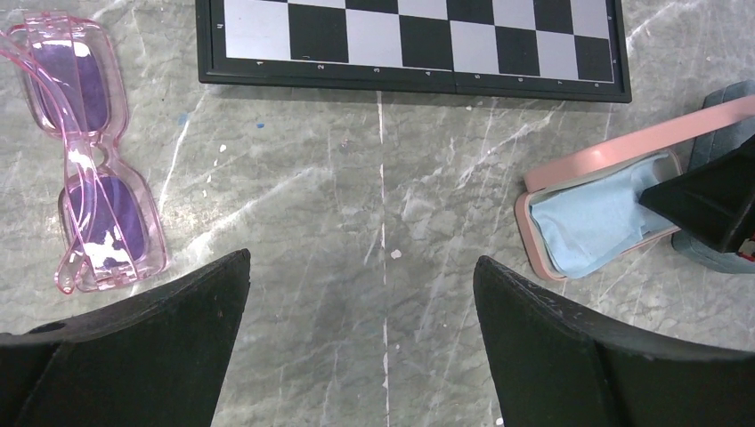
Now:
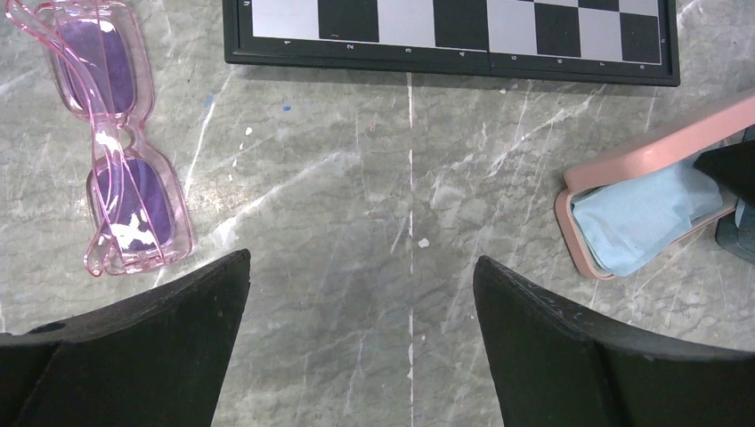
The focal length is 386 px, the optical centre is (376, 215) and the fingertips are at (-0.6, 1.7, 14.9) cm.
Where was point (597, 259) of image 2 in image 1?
[553, 260]
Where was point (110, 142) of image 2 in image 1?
[83, 160]
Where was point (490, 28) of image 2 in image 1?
[454, 50]
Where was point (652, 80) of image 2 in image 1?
[606, 97]
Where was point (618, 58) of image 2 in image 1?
[574, 77]
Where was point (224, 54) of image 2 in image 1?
[198, 74]
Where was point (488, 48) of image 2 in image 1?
[452, 68]
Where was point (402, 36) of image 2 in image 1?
[371, 57]
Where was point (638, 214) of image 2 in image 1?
[594, 223]
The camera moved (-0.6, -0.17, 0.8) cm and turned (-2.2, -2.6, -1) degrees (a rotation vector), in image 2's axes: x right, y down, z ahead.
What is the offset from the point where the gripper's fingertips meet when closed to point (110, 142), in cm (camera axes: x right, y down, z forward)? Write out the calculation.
Same point in image 1: (83, 160)
Lens distortion: small
Without the rotation = (83, 160) rotated by (2.2, 2.6, 1) degrees = (109, 142)
Disparity in x = 109 - 110 = -1 px, too small to triangulate
Depth ~ 20.8 cm
Right of the camera ~ -14.5 cm
Down from the camera ~ -4.0 cm
Offset = (right, down, depth) - fingertips = (-14.5, -4.0, 20.8) - (-0.6, 1.7, 14.9) = (-13.9, -5.7, 5.9) cm
Would the fingertips close on that exact spot? no
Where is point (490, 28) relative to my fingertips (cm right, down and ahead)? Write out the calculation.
Same point in image 1: (454, 50)
Lens distortion: small
Without the rotation = (454, 50) rotated by (2.2, 2.6, 1) degrees = (477, 32)
Disparity in x = 477 - 490 = -13 px
Pixels from centre = 477 - 376 = 101 px
Depth = (focal length * move right - pixels from centre * move ahead) / disparity = (386 * (-0.6) - 101 * 0.8) / (-13) = (-231.6 - 80.8) / (-13) = -312.4 / (-13) = 24.0 cm
Right of the camera = (x - centre x) * depth / focal length = (490 - 376) * 24.0 / 386 = 7.1 cm
Down from the camera = (y - centre y) * depth / focal length = (28 - 215) * 24.0 / 386 = -11.6 cm
Offset = (right, down, depth) - fingertips = (7.1, -11.6, 24.0) - (-0.6, 1.7, 14.9) = (7.7, -13.3, 9.1) cm
Would the fingertips close on that exact spot? no
